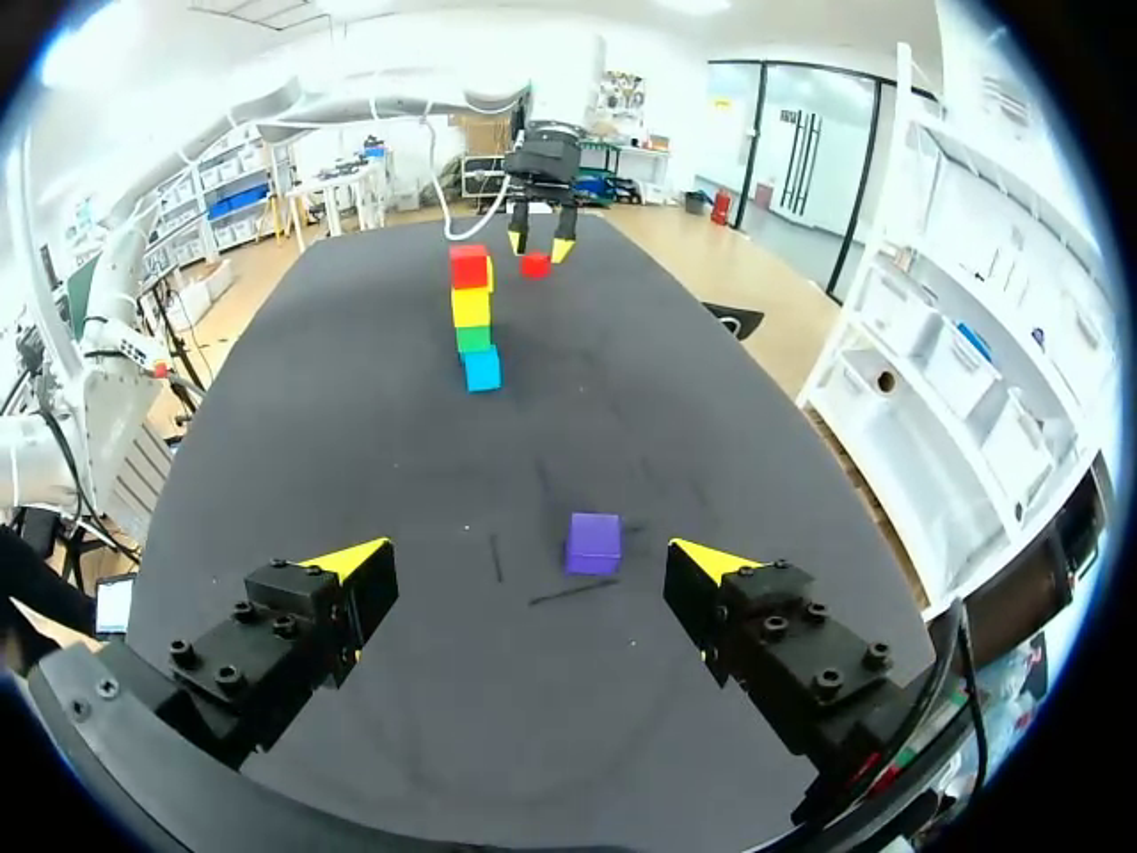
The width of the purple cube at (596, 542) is 1.3 inches.
